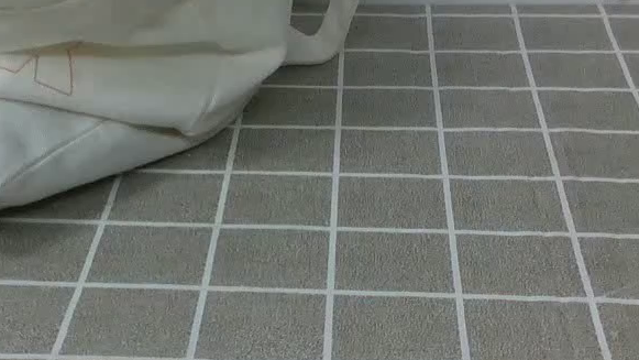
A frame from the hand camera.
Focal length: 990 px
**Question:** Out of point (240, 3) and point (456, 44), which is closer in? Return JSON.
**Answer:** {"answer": "point (240, 3)"}

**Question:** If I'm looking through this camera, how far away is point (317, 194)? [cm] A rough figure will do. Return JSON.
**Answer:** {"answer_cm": 44}

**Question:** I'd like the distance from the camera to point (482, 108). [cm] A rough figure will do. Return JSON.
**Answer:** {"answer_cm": 50}

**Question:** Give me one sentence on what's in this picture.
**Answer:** An off-white fabric bag with a strap lies at the upper left of a grey surface patterned with white grid lines.

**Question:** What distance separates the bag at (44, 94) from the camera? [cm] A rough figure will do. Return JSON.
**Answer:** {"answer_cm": 40}

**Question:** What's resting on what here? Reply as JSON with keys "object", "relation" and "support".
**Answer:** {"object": "off-white fabric bag", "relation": "on", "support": "grey surface with white grid lines"}

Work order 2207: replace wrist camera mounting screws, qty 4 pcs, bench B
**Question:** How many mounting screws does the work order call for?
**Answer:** 4 pcs

